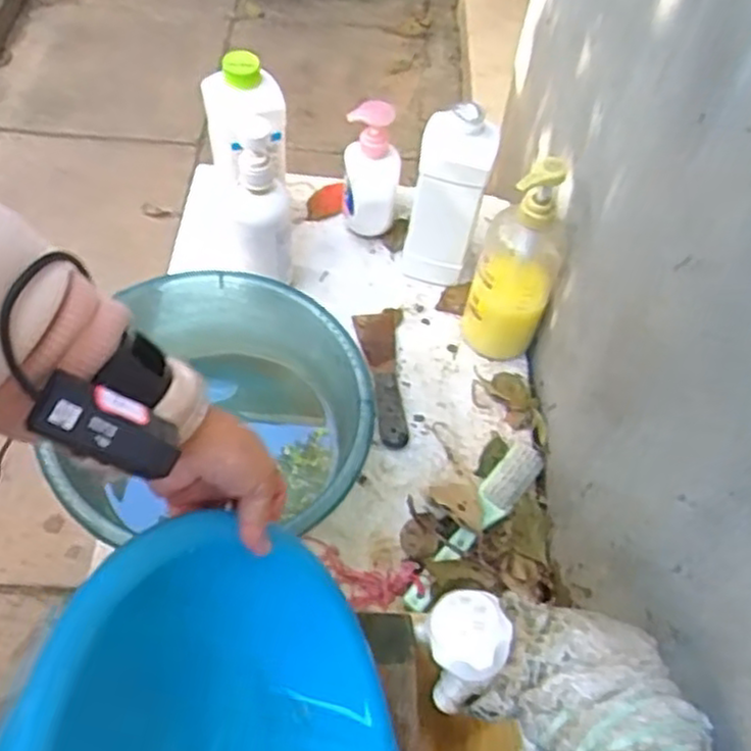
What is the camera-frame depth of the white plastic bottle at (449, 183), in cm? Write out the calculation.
Edge pixels: (471, 102), (425, 283)
Actual span across the line of sight ≈ 21.7 cm
Span in the image = √((471 - 425)² + (283 - 102)²) = 187 px
Focal length ≈ 750 px
Distance from the camera = focal length · actual span / span in the image = 750 · 21.7 / 187 = 87.0 cm
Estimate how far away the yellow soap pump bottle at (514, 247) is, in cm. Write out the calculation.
Edge pixels: (554, 156), (486, 359)
Actual span across the line of sight ≈ 23.1 cm
Span in the image = √((554 - 486)² + (359 - 156)²) = 214 px
Distance from the camera = focal length · actual span / span in the image = 750 · 23.1 / 214 = 81.0 cm
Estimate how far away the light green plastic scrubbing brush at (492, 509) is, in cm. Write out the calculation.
Edge pixels: (537, 446), (407, 608)
Actual span across the line of sight ≈ 21.4 cm
Span in the image = √((537 - 407)² + (608 - 446)²) = 208 px
Distance from the camera = focal length · actual span / span in the image = 750 · 21.4 / 208 = 77.2 cm
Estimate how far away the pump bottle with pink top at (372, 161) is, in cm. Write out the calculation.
Edge pixels: (373, 99), (372, 238)
Actual span across the line of sight ≈ 17.0 cm
Span in the image = √((373 - 372)² + (238 - 99)²) = 139 px
Distance from the camera = focal length · actual span / span in the image = 750 · 17.0 / 139 = 91.7 cm
